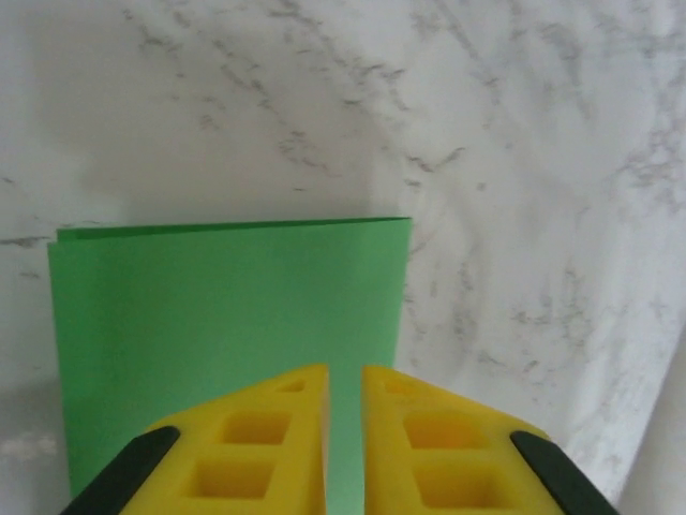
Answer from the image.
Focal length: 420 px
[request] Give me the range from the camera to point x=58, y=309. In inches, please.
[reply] I'd estimate 3.1 inches.
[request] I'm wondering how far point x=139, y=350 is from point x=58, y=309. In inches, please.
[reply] ~0.7 inches
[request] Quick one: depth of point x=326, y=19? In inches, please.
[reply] Maybe 4.0 inches.
